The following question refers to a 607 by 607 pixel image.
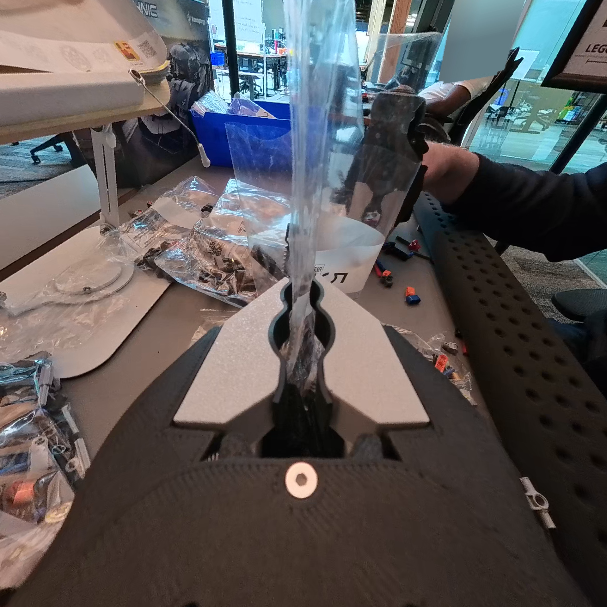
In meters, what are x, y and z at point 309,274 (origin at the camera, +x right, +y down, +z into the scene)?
(0.003, -0.013, 0.117)

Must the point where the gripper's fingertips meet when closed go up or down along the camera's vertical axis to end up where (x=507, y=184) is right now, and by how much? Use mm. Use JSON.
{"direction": "up", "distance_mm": 153}

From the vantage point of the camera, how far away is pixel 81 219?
1.260ft

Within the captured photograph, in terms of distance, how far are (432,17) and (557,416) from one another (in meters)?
1.845

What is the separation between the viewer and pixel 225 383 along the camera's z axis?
0.073m

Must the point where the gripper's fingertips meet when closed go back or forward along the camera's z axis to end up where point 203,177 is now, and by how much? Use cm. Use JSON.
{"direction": "forward", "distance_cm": 38.3}

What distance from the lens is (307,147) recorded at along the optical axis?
0.088 meters

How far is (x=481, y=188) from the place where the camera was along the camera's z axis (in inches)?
14.31

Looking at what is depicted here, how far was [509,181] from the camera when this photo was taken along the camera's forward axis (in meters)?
0.360

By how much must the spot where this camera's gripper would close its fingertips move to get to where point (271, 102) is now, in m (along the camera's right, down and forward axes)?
(-0.081, -0.497, 0.498)

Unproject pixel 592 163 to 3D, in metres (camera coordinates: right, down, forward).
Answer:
(3.497, -1.698, 3.084)

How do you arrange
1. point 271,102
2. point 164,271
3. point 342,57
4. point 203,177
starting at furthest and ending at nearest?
point 271,102 > point 203,177 > point 164,271 > point 342,57

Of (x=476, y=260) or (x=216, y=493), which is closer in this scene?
(x=216, y=493)

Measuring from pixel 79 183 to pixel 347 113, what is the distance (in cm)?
57.1

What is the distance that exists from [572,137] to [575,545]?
0.824 meters

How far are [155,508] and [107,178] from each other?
1.131ft

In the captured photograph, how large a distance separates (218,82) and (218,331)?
5661 millimetres

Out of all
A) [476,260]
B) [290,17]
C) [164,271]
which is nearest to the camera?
[290,17]

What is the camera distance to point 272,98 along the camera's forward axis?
1.681 m

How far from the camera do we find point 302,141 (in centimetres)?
8.6

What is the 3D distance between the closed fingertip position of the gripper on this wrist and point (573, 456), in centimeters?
22.0

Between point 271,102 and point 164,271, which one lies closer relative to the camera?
point 164,271

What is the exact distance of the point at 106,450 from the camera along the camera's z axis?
0.189 ft

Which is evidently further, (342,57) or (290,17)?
(342,57)

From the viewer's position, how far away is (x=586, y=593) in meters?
0.130

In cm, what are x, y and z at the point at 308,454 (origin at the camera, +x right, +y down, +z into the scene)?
(0.3, 10.5, 17.7)

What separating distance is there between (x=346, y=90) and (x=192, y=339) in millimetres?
223
